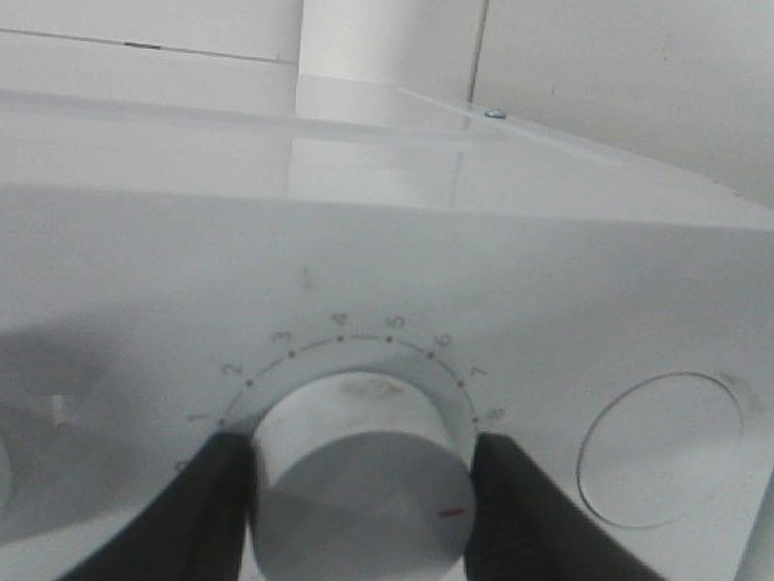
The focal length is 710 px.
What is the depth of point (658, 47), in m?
0.22
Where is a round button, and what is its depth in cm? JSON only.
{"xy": [660, 430], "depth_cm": 13.3}
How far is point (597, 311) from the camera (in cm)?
12.2
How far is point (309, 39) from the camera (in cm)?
80.0
